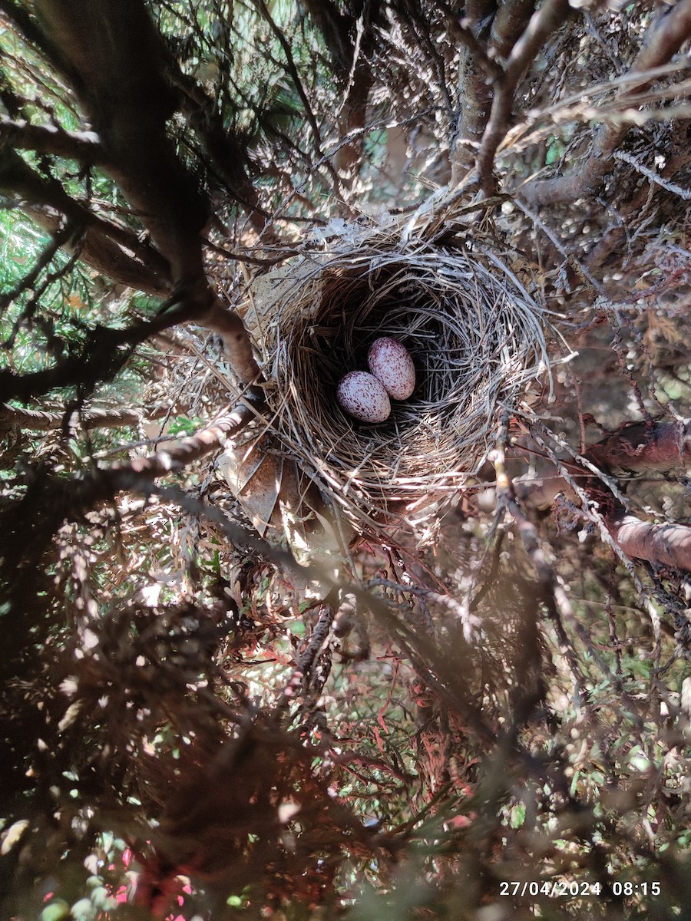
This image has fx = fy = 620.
Prompt: I need the width of the speckled egg @ <392, 367>. Answer in centimeters.
Response: 1.3 centimeters

Prompt: Longest visible extent of the speckled egg @ <392, 367> in centimeters?
Response: 2.1 centimeters

Prompt: Could you estimate how far the speckled egg @ <392, 367> is from the camera in centimeters?
Response: 19.4 centimeters

